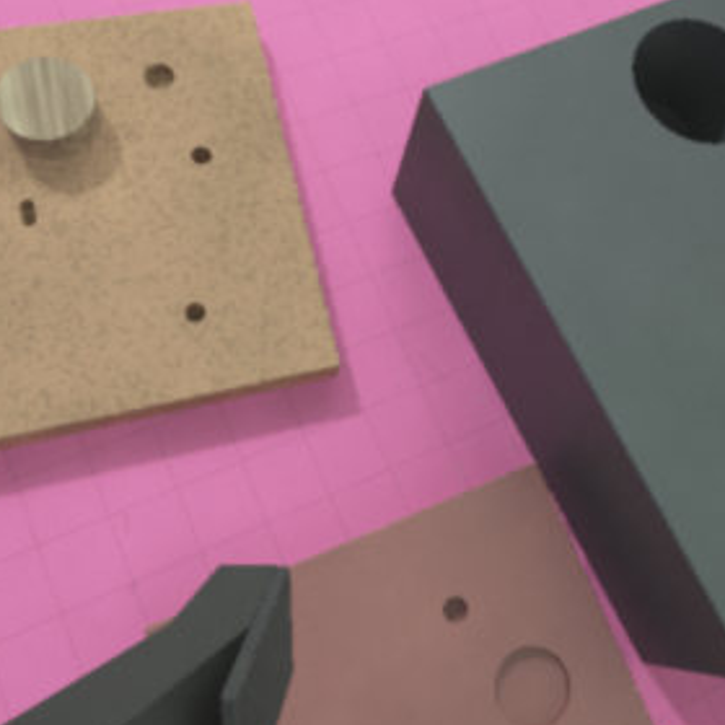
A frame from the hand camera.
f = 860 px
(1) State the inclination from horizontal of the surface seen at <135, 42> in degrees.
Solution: 0°
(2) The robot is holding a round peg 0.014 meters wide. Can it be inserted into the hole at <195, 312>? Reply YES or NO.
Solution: NO
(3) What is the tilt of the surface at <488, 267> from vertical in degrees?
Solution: 0°
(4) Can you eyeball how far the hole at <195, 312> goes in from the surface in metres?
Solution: 0.007 meters
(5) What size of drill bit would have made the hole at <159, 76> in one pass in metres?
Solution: 0.010 meters
